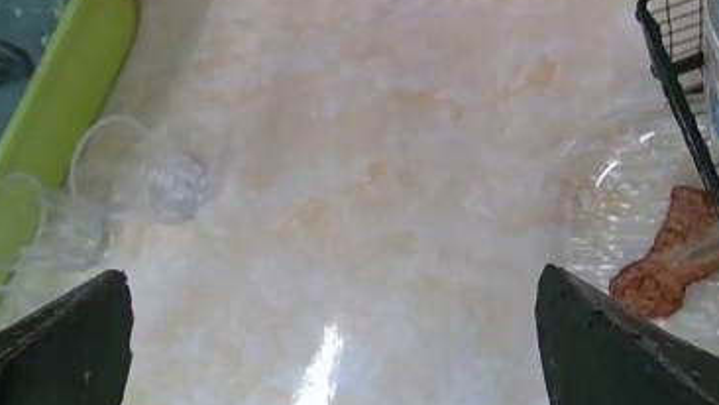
Query: Gripper needs to go left or right to reach the brown food scrap seen at <690, 252>?
Result: right
Query: Could you estimate how far the brown food scrap seen at <690, 252> is from the camera, in mm? Leave out the unit.
Result: 367
